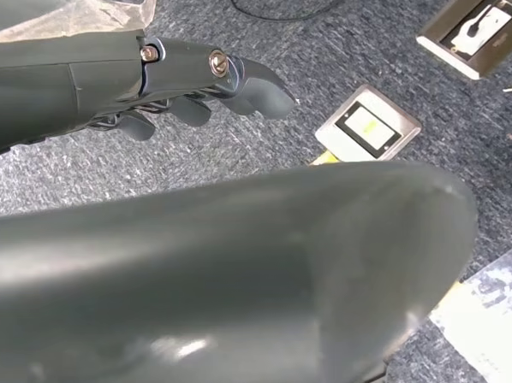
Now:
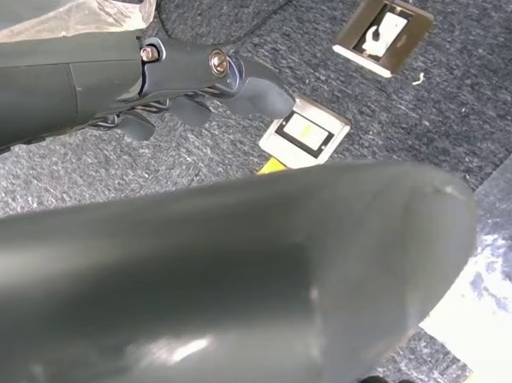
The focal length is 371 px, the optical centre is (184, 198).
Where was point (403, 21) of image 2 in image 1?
[506, 17]
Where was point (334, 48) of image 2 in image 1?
[418, 39]
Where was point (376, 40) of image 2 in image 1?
[471, 35]
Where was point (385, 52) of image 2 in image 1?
[478, 51]
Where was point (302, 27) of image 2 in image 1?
[385, 11]
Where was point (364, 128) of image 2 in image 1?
[436, 133]
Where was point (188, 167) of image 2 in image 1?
[234, 149]
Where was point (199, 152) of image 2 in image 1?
[248, 134]
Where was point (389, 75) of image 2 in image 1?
[477, 78]
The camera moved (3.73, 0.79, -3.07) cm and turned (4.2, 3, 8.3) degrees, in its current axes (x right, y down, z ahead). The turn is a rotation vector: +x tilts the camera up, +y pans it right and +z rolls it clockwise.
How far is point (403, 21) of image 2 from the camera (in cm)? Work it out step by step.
In image 1: (506, 17)
Lens distortion: small
Corrected for the turn = (506, 17) rotated by (-4.2, -3, -8.3) degrees = (438, 16)
Shift in x = 438 − 403 = 35 px
Pixels from centre = 438 − 184 = 254 px
Depth = (focal length × move right − pixels from centre × move ahead) ÷ shift = (371 × 3.73 − 254 × (-3.07)) ÷ 35 = (1383.83 − (-779.78)) ÷ 35 = 2163.61 ÷ 35 = 61.8 cm
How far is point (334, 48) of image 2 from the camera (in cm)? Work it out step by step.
In image 1: (418, 39)
Lens distortion: small
Corrected for the turn = (418, 39) rotated by (-4.2, -3, -8.3) degrees = (364, 46)
Shift in x = 364 − 334 = 30 px
Pixels from centre = 364 − 184 = 180 px
Depth = (focal length × move right − pixels from centre × move ahead) ÷ shift = (371 × 3.73 − 180 × (-3.07)) ÷ 30 = (1383.83 − (-552.6)) ÷ 30 = 1936.43 ÷ 30 = 64.5 cm
